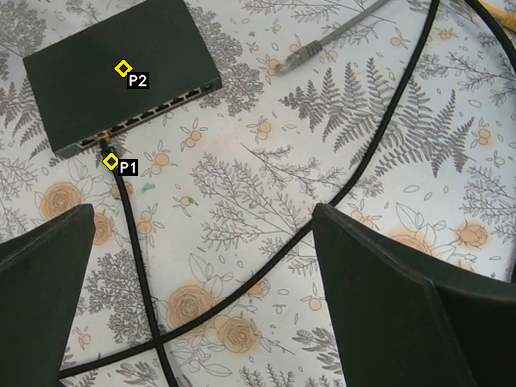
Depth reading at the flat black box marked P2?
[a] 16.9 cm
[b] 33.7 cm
[b]
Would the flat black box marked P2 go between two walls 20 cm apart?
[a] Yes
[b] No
[a]
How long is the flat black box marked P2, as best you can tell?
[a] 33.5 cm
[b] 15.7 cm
[b]
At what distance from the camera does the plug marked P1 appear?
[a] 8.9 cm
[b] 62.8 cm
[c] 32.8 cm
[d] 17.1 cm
[c]
